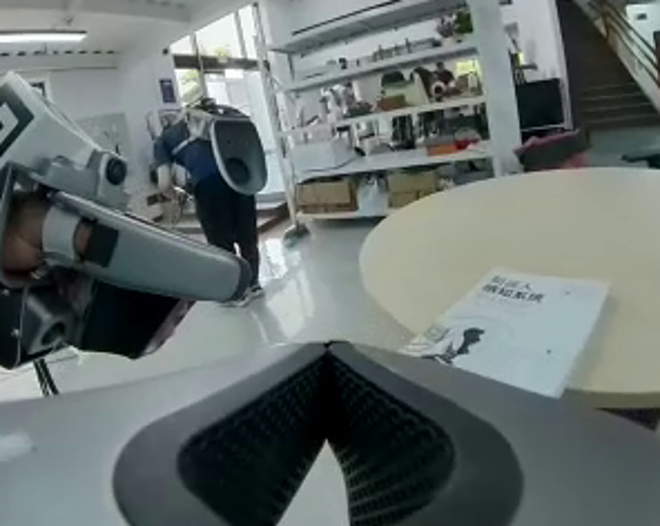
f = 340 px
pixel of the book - (516, 322)
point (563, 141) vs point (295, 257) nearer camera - Point (563, 141)
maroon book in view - False
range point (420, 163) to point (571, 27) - 19ft
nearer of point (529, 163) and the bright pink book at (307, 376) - No bright pink book in this image
